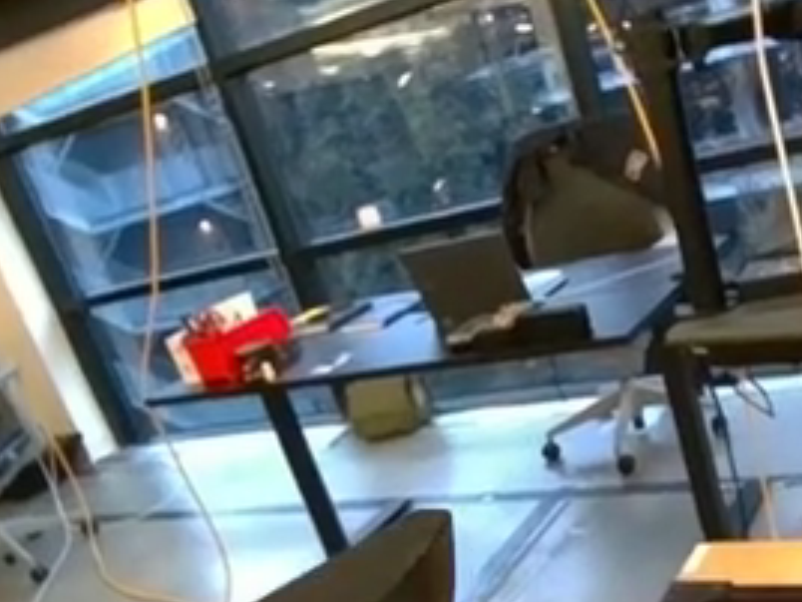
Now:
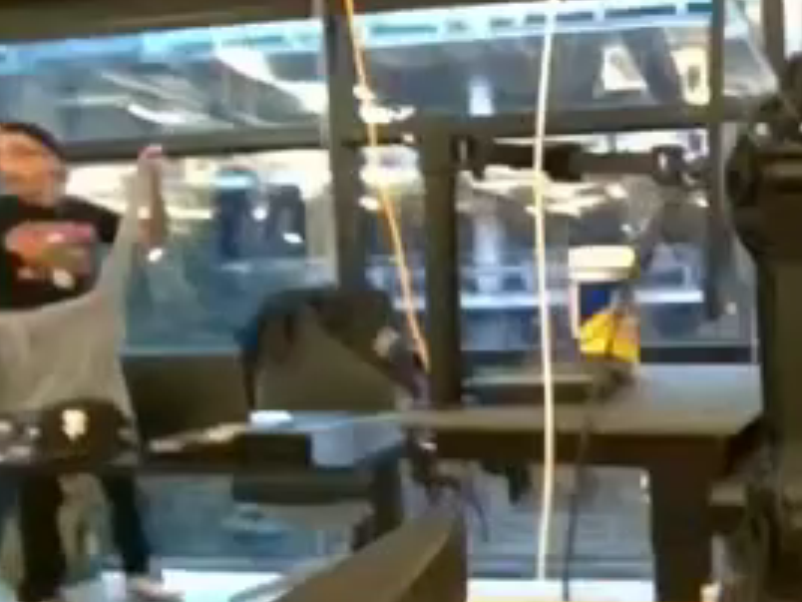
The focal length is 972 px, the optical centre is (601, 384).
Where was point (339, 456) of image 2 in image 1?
[617, 324]
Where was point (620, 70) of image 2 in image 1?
out of view
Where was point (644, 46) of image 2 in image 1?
out of view
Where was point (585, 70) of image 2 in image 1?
out of view
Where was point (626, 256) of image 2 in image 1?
out of view
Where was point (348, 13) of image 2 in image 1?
out of view
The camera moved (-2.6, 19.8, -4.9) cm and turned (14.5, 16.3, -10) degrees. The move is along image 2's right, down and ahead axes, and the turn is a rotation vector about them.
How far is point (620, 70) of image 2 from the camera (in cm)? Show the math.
Same point in image 1: out of view, so can't triangulate
Estimated depth ≈ 345.8 cm
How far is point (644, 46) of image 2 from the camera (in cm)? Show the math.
Same point in image 1: out of view, so can't triangulate
Estimated depth ≈ 342.7 cm
